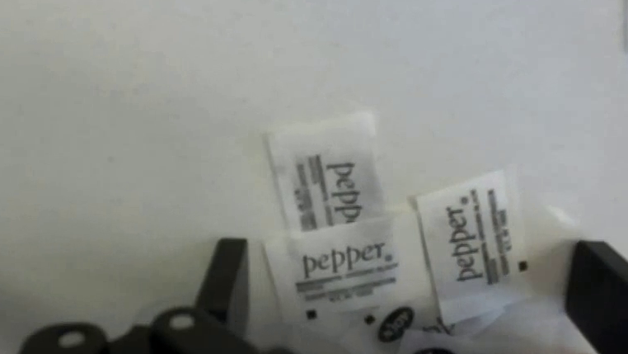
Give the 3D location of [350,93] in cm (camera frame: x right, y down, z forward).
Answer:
(0.8, -1.9, 14.3)

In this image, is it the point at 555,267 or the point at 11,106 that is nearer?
the point at 11,106

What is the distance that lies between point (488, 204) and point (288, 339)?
0.209ft

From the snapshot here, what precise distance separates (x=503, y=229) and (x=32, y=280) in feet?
0.40

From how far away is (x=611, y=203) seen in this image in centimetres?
15.6

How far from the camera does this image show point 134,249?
152 millimetres

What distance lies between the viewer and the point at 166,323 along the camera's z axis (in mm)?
111

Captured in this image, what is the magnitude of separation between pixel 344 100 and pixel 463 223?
0.04 m

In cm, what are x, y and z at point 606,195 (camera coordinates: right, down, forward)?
(7.4, 0.5, 15.6)

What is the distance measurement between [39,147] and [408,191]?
9.0cm

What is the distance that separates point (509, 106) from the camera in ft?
0.48

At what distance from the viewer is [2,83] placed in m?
0.14

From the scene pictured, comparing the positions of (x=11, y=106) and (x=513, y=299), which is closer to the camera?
(x=11, y=106)

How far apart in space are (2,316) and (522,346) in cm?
14.1

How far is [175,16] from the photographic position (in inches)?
5.33

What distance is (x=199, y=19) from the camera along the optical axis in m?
0.14

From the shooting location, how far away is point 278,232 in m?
0.15

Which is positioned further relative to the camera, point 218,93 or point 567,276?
point 567,276

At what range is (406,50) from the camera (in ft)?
0.46

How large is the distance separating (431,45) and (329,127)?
30 millimetres

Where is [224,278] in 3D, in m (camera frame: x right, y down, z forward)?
(-0.020, 0.022, 0.132)
